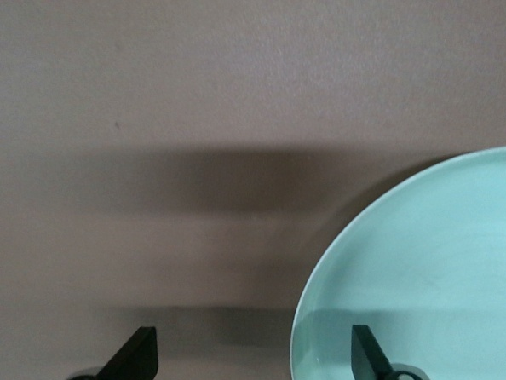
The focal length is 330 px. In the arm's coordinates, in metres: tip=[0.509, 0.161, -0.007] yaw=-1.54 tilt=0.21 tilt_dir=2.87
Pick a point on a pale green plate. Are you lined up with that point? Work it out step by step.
Pale green plate: at (438, 266)
Going straight down, the gripper lands at: (254, 332)
Gap right in the picture: about 0.085 m
Gap up in the picture: about 0.036 m
Picture right, in the arm's axes = (cos(yaw), sin(yaw)) = (cos(-1.54), sin(-1.54)) = (0.031, -1.000)
Picture up, in the arm's axes = (-sin(yaw), cos(yaw)) = (1.000, 0.031)
Move = gap right * picture right + gap up * picture up = 0.085 * (0.031, -1.000) + 0.036 * (1.000, 0.031) = (0.039, -0.084) m
Goal = tip + move = (0.509, 0.161) + (0.039, -0.084) = (0.548, 0.077) m
Length of the move = sqrt(0.039^2 + (-0.084)^2) = 0.093 m
Lined up (within 0.02 m)? 0.093 >= 0.02, so no
